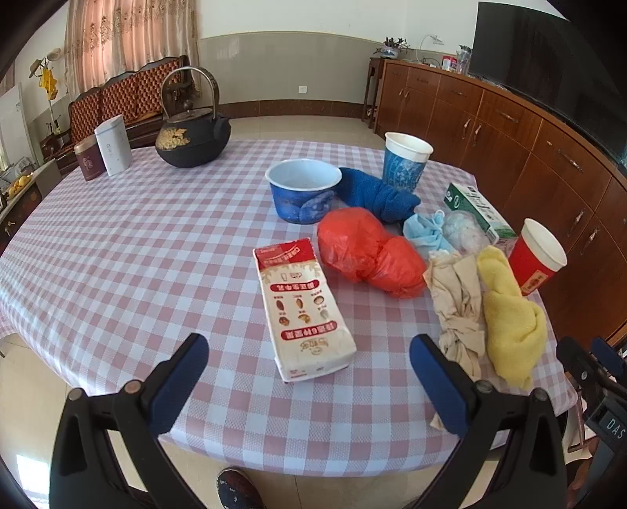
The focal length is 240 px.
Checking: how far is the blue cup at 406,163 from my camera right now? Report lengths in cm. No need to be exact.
27
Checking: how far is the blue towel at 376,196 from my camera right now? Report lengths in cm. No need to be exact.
25
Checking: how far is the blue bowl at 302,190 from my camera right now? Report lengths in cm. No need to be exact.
23
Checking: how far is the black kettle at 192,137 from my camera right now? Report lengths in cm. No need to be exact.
32
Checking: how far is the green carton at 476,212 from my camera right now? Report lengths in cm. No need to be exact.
26
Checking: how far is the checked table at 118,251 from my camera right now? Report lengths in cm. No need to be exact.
23
